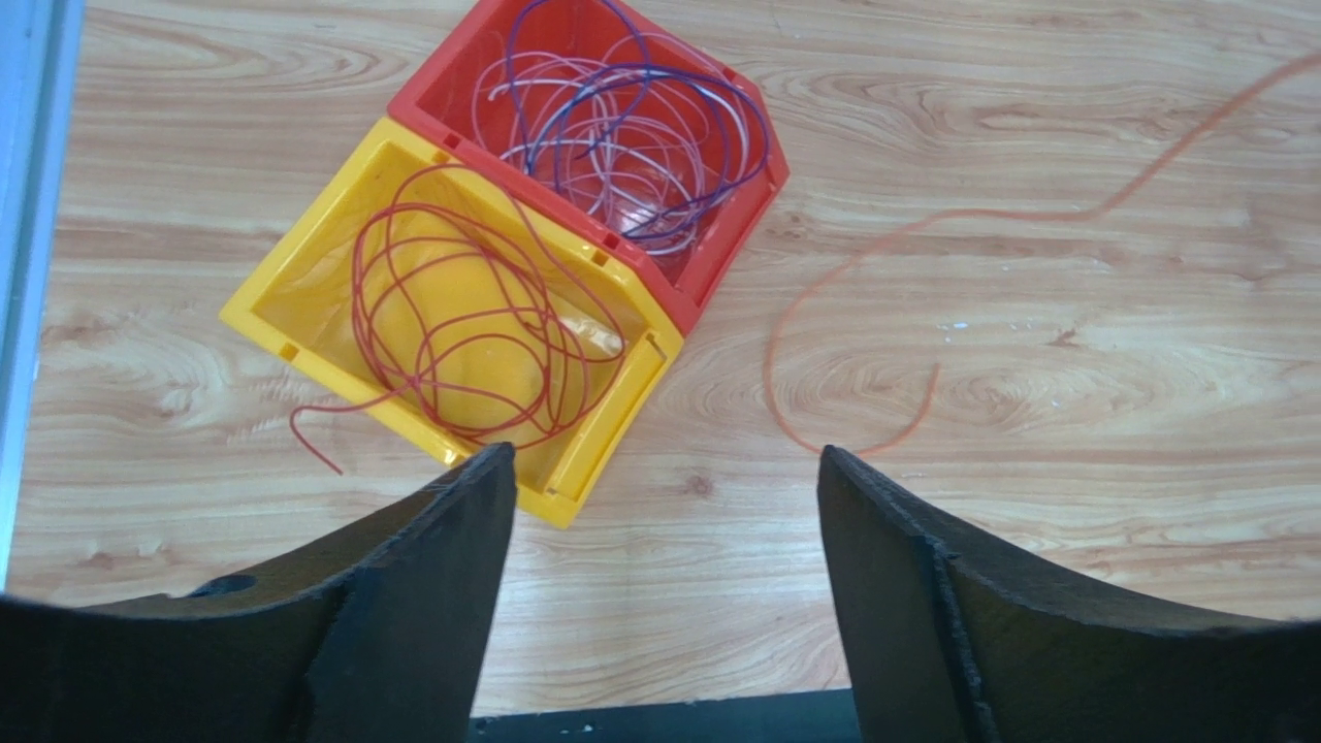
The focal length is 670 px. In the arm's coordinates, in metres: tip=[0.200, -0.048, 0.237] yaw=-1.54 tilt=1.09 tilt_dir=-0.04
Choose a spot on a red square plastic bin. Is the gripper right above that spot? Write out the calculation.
Red square plastic bin: at (442, 109)
Where the gripper would land: (606, 496)
Gap right in the image ≈ -0.094 m
Gap up in the image ≈ 0.190 m
Image right, in the arm's axes = (cos(yaw), sin(yaw)) = (cos(-1.54), sin(-1.54)) = (0.031, -1.000)
Image up, in the arm's axes = (-sin(yaw), cos(yaw)) = (1.000, 0.031)
Move = gap right × image right + gap up × image up = -0.094 × (0.031, -1.000) + 0.190 × (1.000, 0.031) = (0.187, 0.100) m
New position = tip + move = (0.200, -0.048) + (0.187, 0.100) = (0.387, 0.052) m
Length of the move = √(0.187² + 0.100²) = 0.212 m
Lined up (within 0.02 m)? 0.212 ≥ 0.02, so no
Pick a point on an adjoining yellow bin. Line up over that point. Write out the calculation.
Adjoining yellow bin: at (291, 305)
Where the gripper would land: (606, 496)
Gap right in the image ≈ -0.154 m
Gap up in the image ≈ 0.083 m
Image right, in the arm's axes = (cos(yaw), sin(yaw)) = (cos(-1.54), sin(-1.54)) = (0.031, -1.000)
Image up, in the arm's axes = (-sin(yaw), cos(yaw)) = (1.000, 0.031)
Move = gap right × image right + gap up × image up = -0.154 × (0.031, -1.000) + 0.083 × (1.000, 0.031) = (0.078, 0.157) m
New position = tip + move = (0.200, -0.048) + (0.078, 0.157) = (0.278, 0.109) m
Length of the move = √(0.078² + 0.157²) = 0.175 m
Already lined up (within 0.02 m)? 0.175 ≥ 0.02, so no
